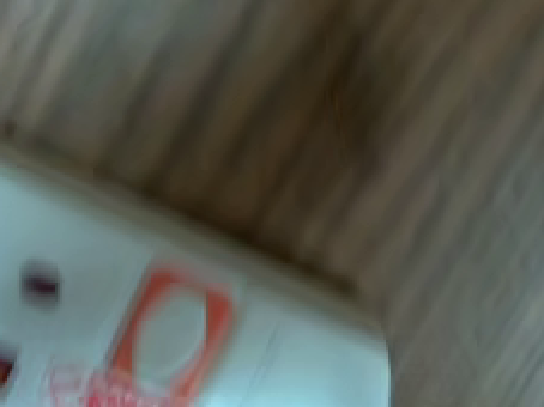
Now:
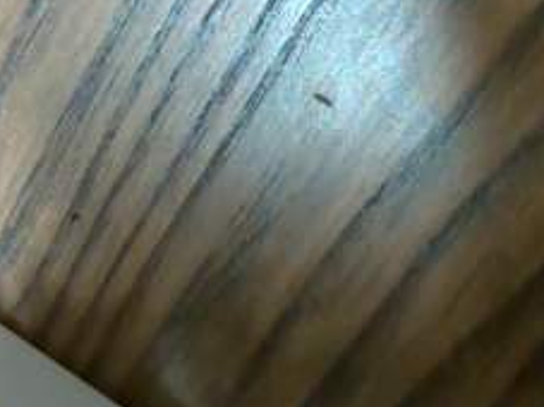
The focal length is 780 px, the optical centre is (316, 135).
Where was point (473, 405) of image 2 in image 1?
[305, 103]
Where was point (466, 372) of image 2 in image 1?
[298, 78]
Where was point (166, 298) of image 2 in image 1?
[66, 56]
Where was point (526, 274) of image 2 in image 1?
out of view
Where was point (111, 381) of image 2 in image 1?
[26, 134]
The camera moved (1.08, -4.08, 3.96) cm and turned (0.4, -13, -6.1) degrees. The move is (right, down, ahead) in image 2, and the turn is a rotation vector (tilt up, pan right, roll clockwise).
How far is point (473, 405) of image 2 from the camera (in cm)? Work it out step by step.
Match in image 1: (305, 103)
Lens distortion: small
With the camera's turn undone = (305, 103) rotated by (-0.4, 13, 6.1) degrees = (487, 116)
Disparity in y = 116 - 405 = -289 px
Pixels from centre = 116 - 135 = -19 px
Depth = (focal length * move down - pixels from centre * move ahead) / disparity = (780 * (-4.08) - (-19) * 3.96) / (-289) = (-3182.4 - (-75.24)) / (-289) = -3107.16 / (-289) = 10.8 cm
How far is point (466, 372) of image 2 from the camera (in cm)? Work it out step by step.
Match in image 1: (298, 78)
Lens distortion: small
With the camera's turn undone = (298, 78) rotated by (-0.4, 13, 6.1) degrees = (483, 90)
Disparity in y = 90 - 372 = -282 px
Pixels from centre = 90 - 135 = -45 px
Depth = (focal length * move down - pixels from centre * move ahead) / disparity = (780 * (-4.08) - (-45) * 3.96) / (-282) = (-3182.4 - (-178.2)) / (-282) = -3004.2 / (-282) = 10.7 cm
